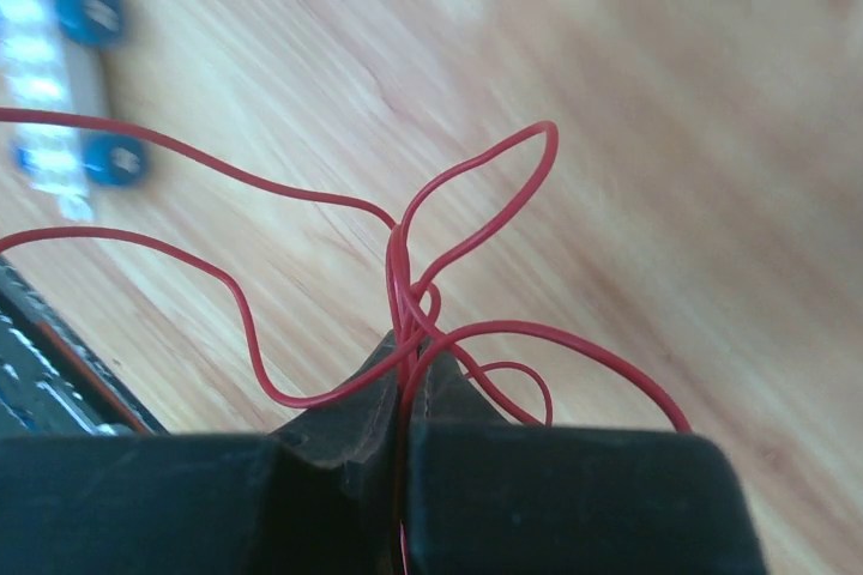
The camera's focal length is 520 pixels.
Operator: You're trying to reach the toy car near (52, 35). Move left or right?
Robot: left
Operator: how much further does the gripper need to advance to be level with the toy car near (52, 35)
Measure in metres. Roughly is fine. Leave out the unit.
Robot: 0.14
